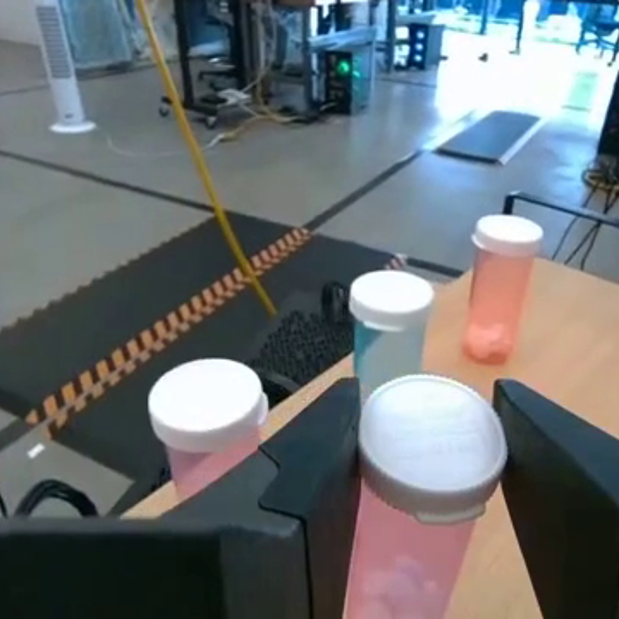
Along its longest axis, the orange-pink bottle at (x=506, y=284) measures 6.5 centimeters.
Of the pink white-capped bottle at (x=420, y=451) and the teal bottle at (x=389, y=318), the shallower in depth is the pink white-capped bottle.
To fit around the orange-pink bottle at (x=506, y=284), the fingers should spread 2.4 centimeters.
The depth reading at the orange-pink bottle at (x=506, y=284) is 23.1 centimeters.
